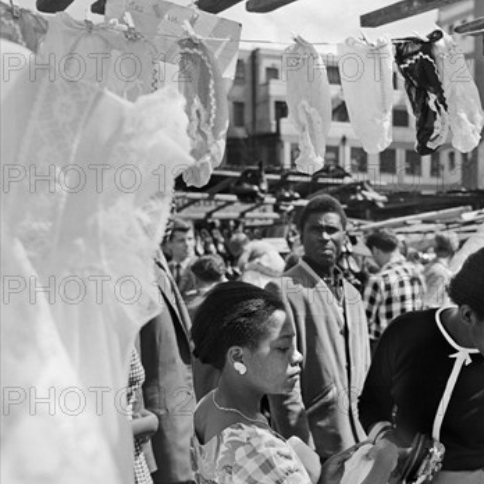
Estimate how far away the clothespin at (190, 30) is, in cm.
349.9
